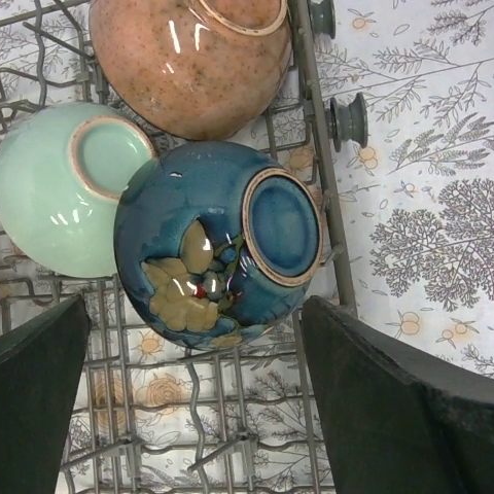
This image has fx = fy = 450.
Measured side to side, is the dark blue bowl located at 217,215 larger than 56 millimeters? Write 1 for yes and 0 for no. 1
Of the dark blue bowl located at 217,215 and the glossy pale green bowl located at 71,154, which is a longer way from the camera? glossy pale green bowl
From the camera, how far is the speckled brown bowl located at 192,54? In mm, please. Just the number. 233
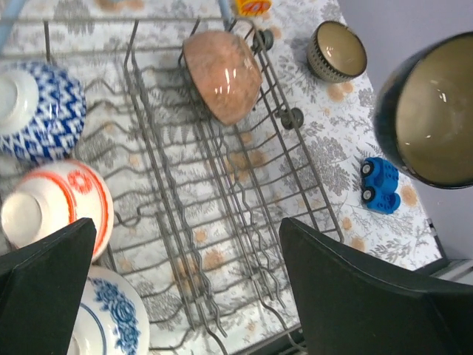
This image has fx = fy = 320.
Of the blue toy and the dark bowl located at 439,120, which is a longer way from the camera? blue toy
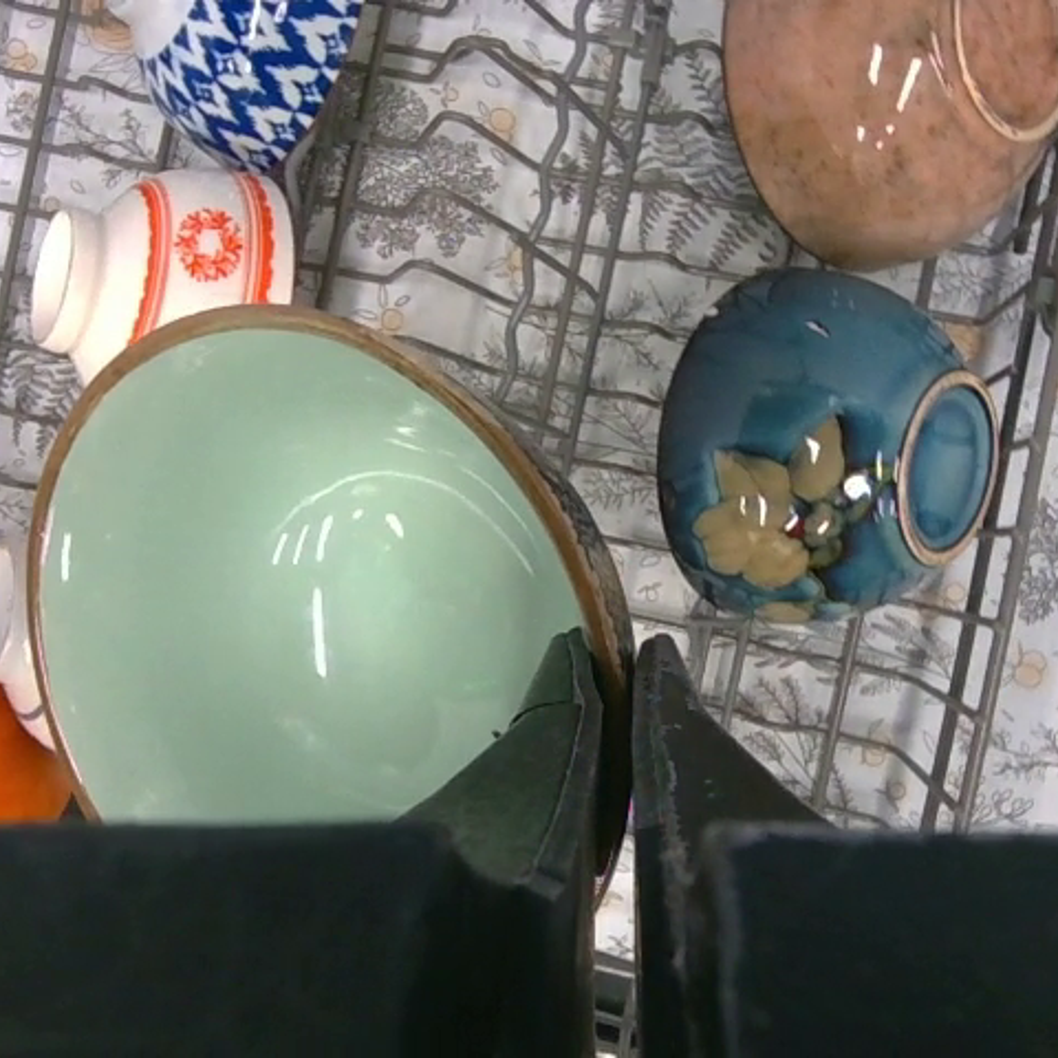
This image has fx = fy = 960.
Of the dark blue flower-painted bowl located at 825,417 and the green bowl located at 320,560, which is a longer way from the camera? dark blue flower-painted bowl
